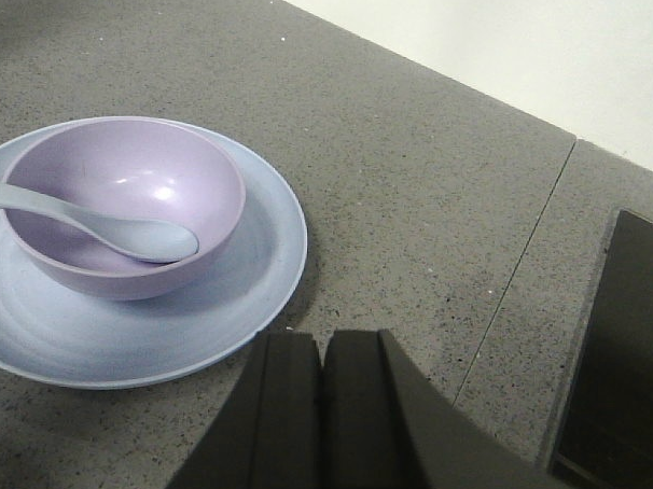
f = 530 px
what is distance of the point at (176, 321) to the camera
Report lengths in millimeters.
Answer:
Seen from the camera, the point at (176, 321) lies at a depth of 321 millimeters.
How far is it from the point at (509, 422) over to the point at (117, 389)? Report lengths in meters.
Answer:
From the point at (509, 422) to the point at (117, 389) it is 0.228 meters.
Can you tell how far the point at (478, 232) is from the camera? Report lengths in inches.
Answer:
Along the camera's viewing axis, the point at (478, 232) is 17.5 inches out.
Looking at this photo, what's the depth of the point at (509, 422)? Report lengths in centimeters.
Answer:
The depth of the point at (509, 422) is 33.0 centimeters.
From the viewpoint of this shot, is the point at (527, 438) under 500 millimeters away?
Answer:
Yes.
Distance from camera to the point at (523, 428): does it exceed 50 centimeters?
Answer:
No.
